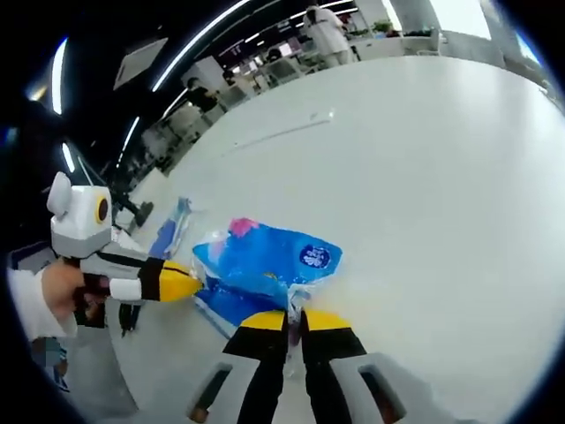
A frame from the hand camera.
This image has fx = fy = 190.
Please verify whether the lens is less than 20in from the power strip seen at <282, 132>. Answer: Yep.
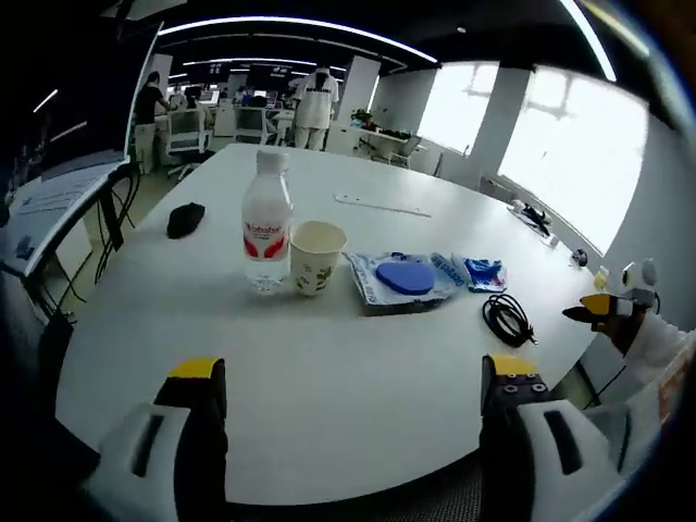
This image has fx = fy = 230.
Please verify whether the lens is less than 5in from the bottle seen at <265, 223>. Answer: Nope.
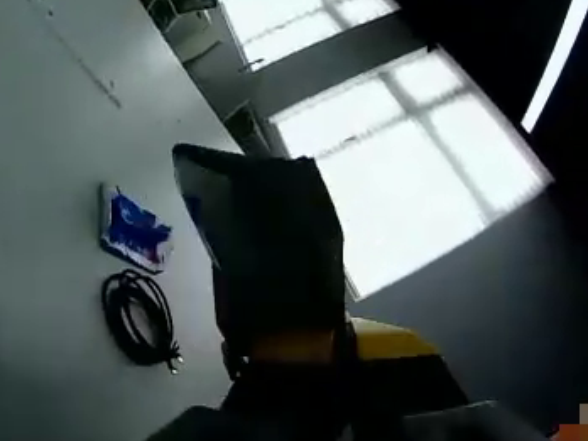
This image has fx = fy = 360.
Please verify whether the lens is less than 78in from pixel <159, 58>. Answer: Yep.
